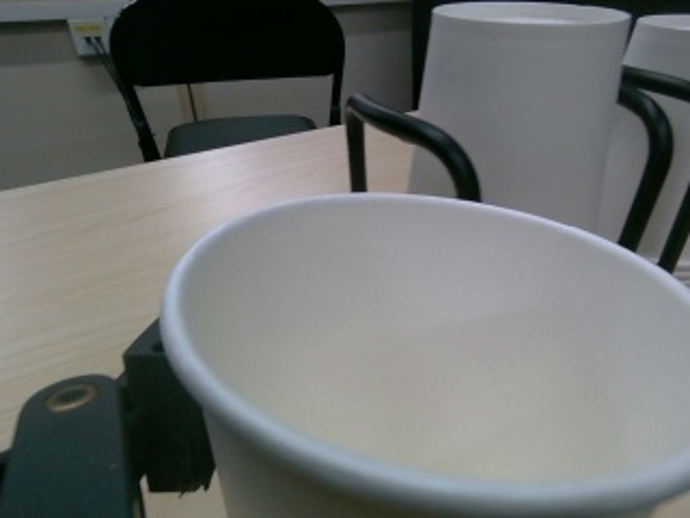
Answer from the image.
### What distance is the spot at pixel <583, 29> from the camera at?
Approximately 4.3 in

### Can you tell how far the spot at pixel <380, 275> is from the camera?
Approximately 3.7 in

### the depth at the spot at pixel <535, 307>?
Approximately 3.4 in

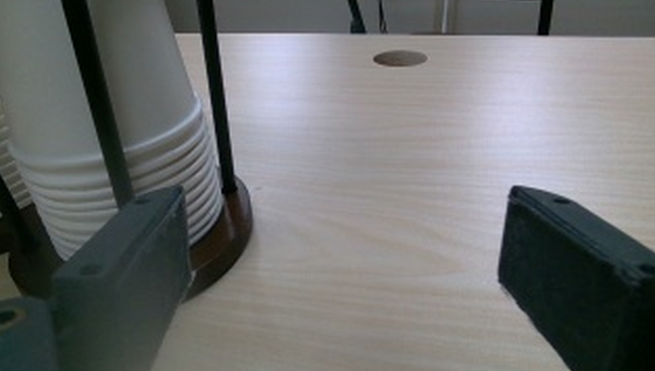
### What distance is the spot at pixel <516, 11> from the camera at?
Approximately 53.8 in

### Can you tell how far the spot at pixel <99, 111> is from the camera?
Approximately 5.3 in

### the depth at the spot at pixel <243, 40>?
Approximately 19.8 in

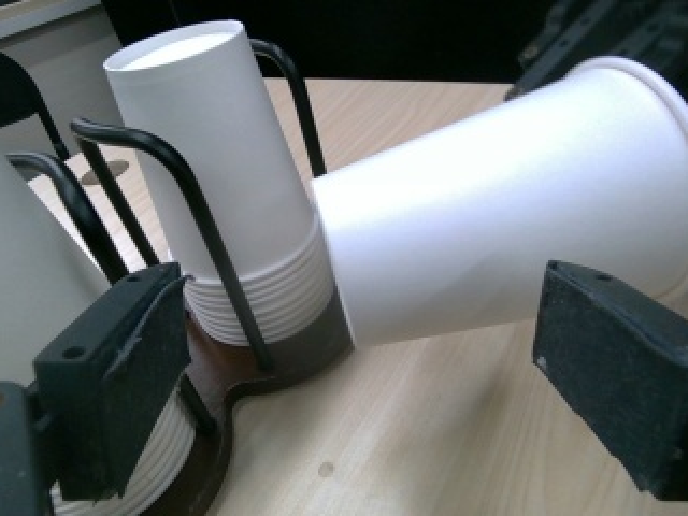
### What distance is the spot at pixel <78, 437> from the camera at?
Approximately 2.5 in

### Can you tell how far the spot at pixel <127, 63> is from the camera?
Approximately 6.6 in

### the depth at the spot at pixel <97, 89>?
Approximately 59.5 in

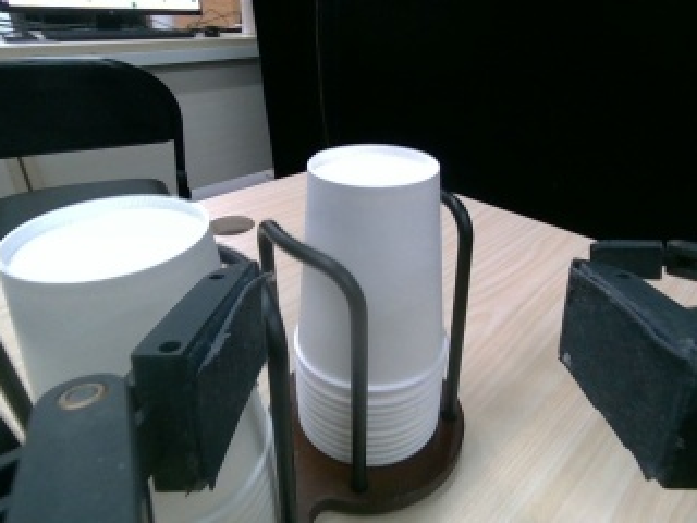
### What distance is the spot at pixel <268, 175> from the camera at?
Approximately 73.3 in

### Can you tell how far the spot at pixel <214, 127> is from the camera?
Approximately 65.4 in

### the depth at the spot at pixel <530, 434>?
Approximately 10.1 in

